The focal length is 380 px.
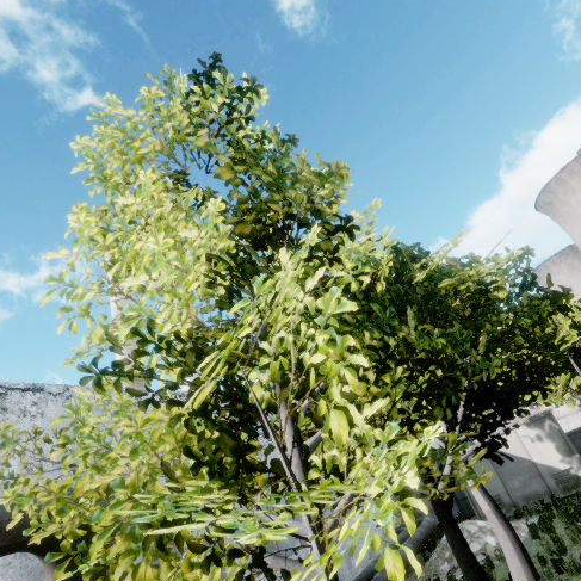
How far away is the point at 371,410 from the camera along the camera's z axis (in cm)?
334

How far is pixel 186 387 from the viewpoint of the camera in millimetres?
30468

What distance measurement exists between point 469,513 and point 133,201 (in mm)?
25076

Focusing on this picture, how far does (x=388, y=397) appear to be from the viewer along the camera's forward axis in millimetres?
4320

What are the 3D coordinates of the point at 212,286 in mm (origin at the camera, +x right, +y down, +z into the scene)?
(-813, -47, 4111)

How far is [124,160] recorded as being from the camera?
527 centimetres

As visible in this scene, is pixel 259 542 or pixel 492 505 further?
pixel 492 505

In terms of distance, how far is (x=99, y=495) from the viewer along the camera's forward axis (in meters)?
3.58

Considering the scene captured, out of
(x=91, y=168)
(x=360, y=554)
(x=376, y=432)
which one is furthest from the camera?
(x=91, y=168)

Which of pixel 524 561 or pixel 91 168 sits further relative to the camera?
pixel 524 561

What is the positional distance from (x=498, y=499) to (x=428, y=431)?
1981cm

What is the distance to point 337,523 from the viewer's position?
3.77m

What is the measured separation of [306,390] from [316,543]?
1.18m

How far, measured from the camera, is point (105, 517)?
3246 mm

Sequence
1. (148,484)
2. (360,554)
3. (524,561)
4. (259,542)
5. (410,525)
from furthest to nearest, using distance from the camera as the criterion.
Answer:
(524,561), (259,542), (148,484), (410,525), (360,554)

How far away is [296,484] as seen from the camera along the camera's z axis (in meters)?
2.77

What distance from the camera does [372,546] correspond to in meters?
2.94

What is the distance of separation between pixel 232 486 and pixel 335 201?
2.63 m

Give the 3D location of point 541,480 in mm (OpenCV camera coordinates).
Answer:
(11510, 8667, 17066)

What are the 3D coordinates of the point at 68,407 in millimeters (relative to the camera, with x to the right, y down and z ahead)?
(-2304, 1211, 4166)

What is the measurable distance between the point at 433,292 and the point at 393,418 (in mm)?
1837

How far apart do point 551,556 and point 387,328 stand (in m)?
10.7
